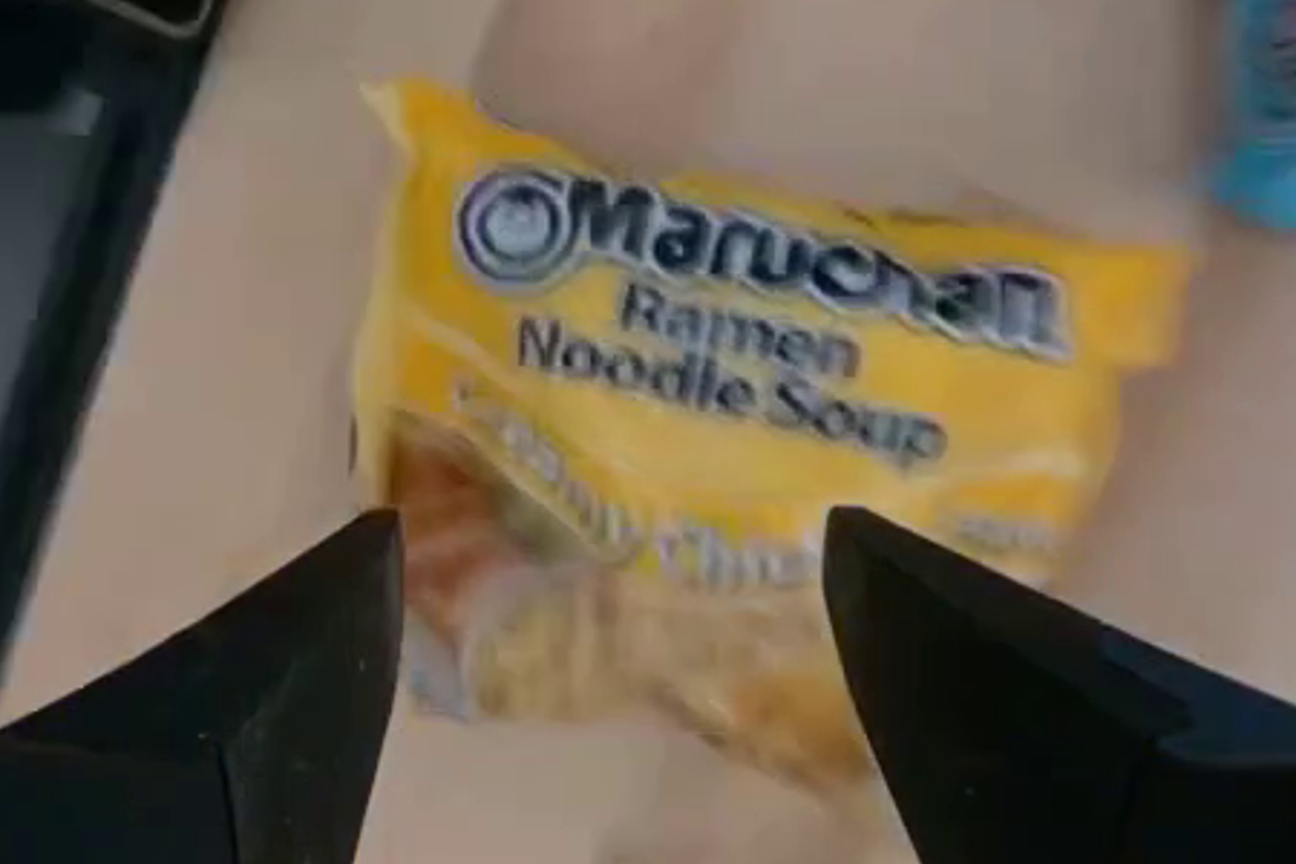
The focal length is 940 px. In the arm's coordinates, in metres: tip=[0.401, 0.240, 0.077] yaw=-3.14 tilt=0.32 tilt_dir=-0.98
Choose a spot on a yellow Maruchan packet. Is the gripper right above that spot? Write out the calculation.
Yellow Maruchan packet: pixel (758, 482)
Spot straight below the gripper: (651, 474)
Error right in the image ≈ 0.017 m
Error up in the image ≈ -0.001 m
Image right, in the arm's axes = (cos(yaw), sin(yaw)) = (cos(-3.14), sin(-3.14)) = (-1.000, -0.002)
Image up, in the arm's axes = (-sin(yaw), cos(yaw)) = (0.002, -1.000)
Move = error right · image right + error up · image up = 0.017 · (-1.000, -0.002) + (-0.001) · (0.002, -1.000) = (-0.017, 0.001) m
Goal = tip + move = (0.401, 0.240) + (-0.017, 0.001) = (0.384, 0.241) m
Length of the move = √((-0.017)² + 0.001²) = 0.017 m
Lined up (within 0.02 m)? 0.017 < 0.02, so yes
